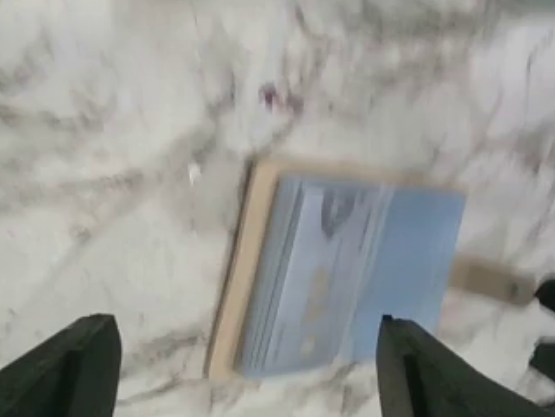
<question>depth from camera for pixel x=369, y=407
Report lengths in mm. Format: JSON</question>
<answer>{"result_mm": 400}</answer>
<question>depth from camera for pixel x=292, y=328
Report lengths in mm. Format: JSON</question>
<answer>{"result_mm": 315}</answer>
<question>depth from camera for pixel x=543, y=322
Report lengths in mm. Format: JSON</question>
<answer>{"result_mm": 513}</answer>
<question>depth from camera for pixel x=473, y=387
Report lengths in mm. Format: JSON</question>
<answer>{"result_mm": 99}</answer>
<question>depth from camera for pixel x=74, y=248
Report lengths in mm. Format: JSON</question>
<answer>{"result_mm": 254}</answer>
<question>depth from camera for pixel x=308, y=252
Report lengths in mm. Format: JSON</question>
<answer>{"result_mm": 309}</answer>
